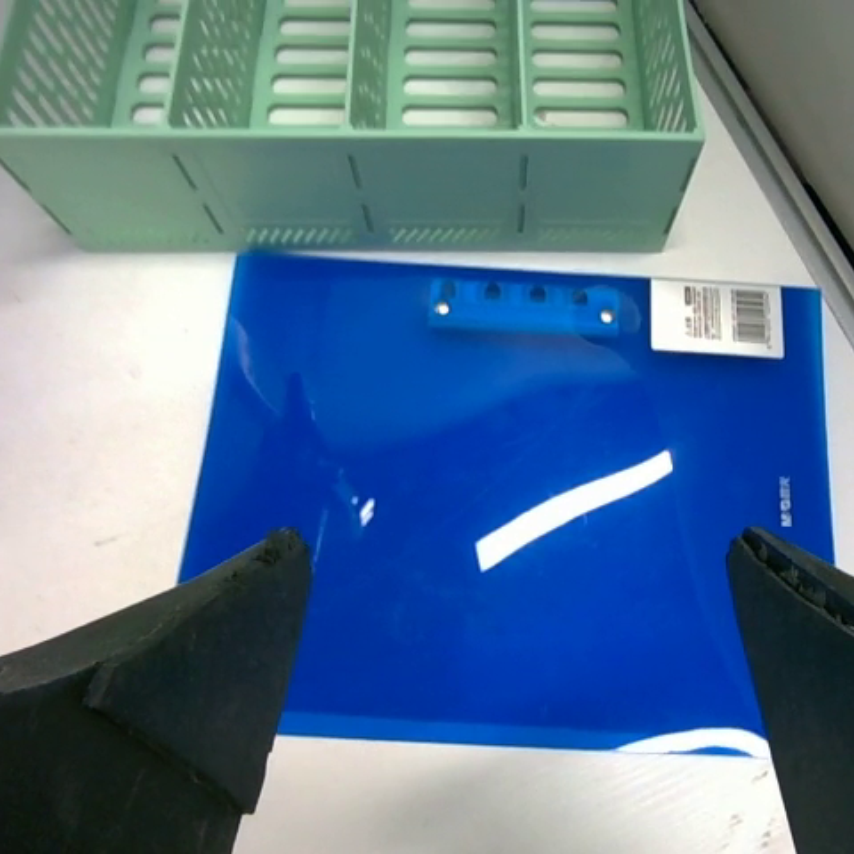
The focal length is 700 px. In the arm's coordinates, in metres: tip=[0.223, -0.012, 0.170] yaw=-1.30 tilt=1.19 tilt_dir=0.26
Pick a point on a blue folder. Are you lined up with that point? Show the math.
Blue folder: pixel (518, 499)
Spot straight below the gripper: (509, 619)
Offset right in the image ≈ 0.005 m
Offset up in the image ≈ 0.057 m
Image right, in the arm's axes = (cos(yaw), sin(yaw)) = (cos(-1.30), sin(-1.30)) = (0.267, -0.964)
Image up, in the arm's axes = (-sin(yaw), cos(yaw)) = (0.964, 0.267)
Move = offset right × image right + offset up × image up = 0.005 × (0.267, -0.964) + 0.057 × (0.964, 0.267) = (0.056, 0.010) m
New position = tip + move = (0.223, -0.012) + (0.056, 0.010) = (0.279, -0.002) m
Distance to move = √(0.056² + 0.010²) = 0.057 m
Lined up (within 0.02 m)? 0.057 ≥ 0.02, so no
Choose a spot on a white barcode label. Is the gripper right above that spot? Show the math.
White barcode label: pixel (696, 319)
Spot straight below the gripper: (509, 619)
Offset right in the image ≈ 0.099 m
Offset up in the image ≈ 0.150 m
Image right, in the arm's axes = (cos(yaw), sin(yaw)) = (cos(-1.30), sin(-1.30)) = (0.267, -0.964)
Image up, in the arm's axes = (-sin(yaw), cos(yaw)) = (0.964, 0.267)
Move = offset right × image right + offset up × image up = 0.099 × (0.267, -0.964) + 0.150 × (0.964, 0.267) = (0.171, -0.055) m
New position = tip + move = (0.223, -0.012) + (0.171, -0.055) = (0.394, -0.067) m
Distance to move = √(0.171² + (-0.055)²) = 0.180 m
Lined up (within 0.02 m)? 0.180 ≥ 0.02, so no
